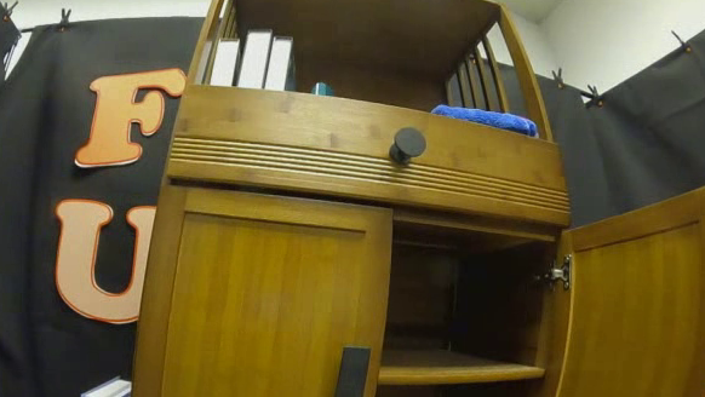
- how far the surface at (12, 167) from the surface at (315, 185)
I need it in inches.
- 31.2 inches
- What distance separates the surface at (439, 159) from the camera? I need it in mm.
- 491 millimeters
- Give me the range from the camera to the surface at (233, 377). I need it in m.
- 0.367 meters
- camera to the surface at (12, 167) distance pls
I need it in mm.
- 666 millimeters
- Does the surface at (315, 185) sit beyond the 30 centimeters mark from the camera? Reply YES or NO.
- YES
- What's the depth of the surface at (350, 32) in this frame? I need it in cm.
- 86.3 centimeters
